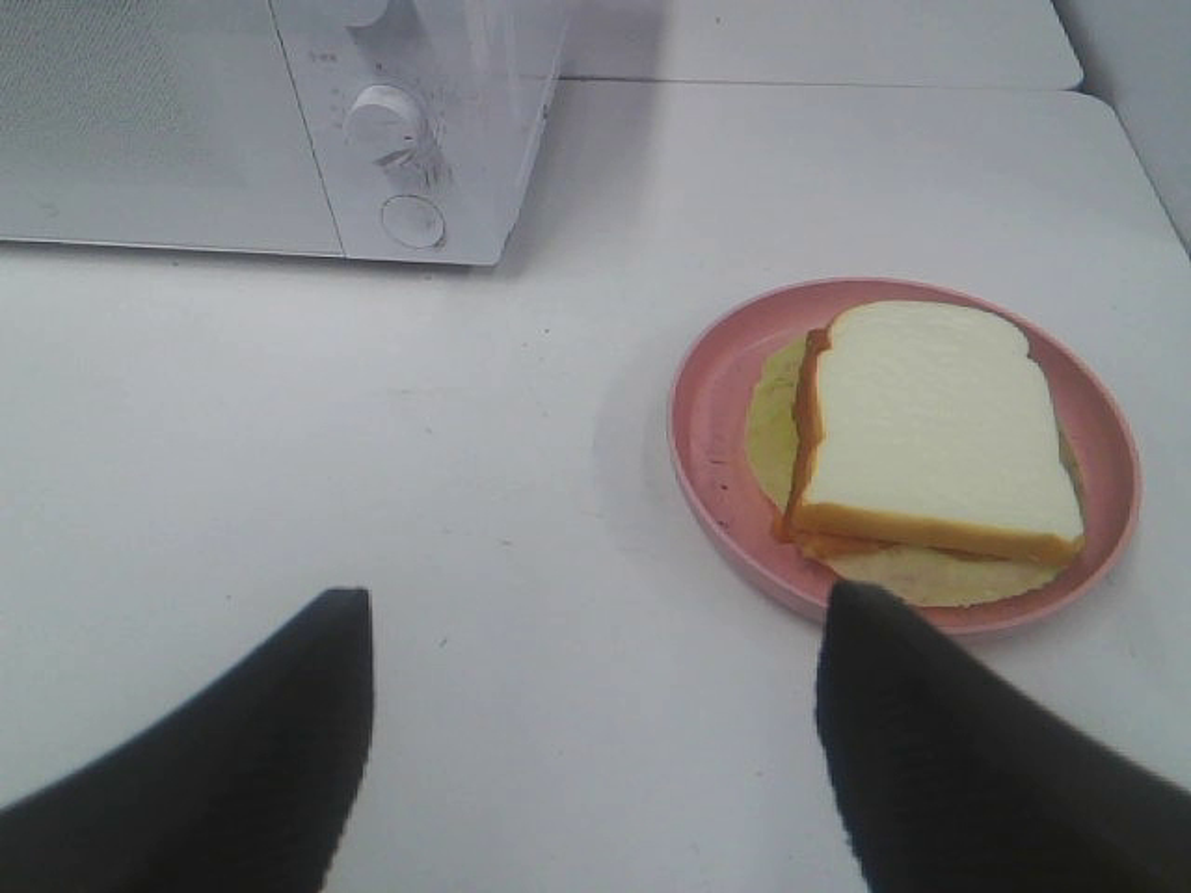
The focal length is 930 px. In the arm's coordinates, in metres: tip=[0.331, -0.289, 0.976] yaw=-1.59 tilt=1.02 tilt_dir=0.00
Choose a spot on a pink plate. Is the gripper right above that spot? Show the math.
Pink plate: pixel (719, 464)
Spot straight below the gripper: below the image
Gap right in the image ≈ 0.060 m
Gap up in the image ≈ 0.204 m
Image right, in the arm's axes = (cos(yaw), sin(yaw)) = (cos(-1.59), sin(-1.59)) = (-0.019, -1.000)
Image up, in the arm's axes = (-sin(yaw), cos(yaw)) = (1.000, -0.019)
Move = gap right × image right + gap up × image up = 0.060 × (-0.019, -1.000) + 0.204 × (1.000, -0.019) = (0.203, -0.064) m
Target = tip + move = (0.331, -0.289) + (0.203, -0.064) = (0.534, -0.353) m
Distance to move = √(0.203² + (-0.064)²) = 0.213 m
Lined up (within 0.02 m)? 0.213 ≥ 0.02, so no
